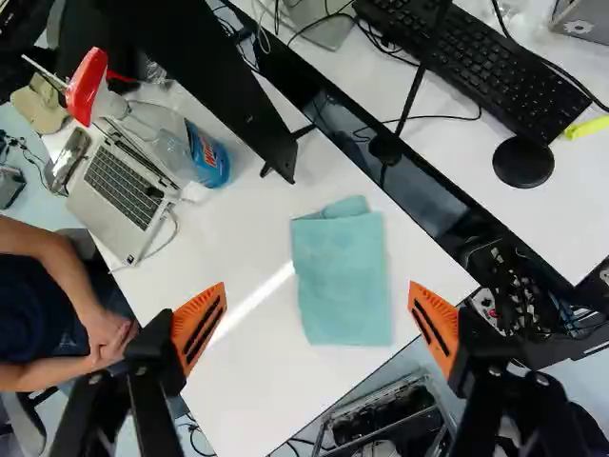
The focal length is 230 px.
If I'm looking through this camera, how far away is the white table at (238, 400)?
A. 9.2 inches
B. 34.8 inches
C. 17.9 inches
C.
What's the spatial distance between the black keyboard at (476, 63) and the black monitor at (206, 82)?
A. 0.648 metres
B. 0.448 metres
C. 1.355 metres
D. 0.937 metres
B.
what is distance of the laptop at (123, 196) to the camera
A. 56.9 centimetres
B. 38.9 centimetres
A.
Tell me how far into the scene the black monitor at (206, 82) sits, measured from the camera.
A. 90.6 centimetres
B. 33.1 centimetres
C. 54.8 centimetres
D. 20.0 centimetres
D.
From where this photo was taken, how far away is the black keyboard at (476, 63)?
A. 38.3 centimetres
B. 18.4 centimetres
A.
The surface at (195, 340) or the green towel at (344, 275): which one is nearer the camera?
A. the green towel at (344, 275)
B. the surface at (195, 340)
B.
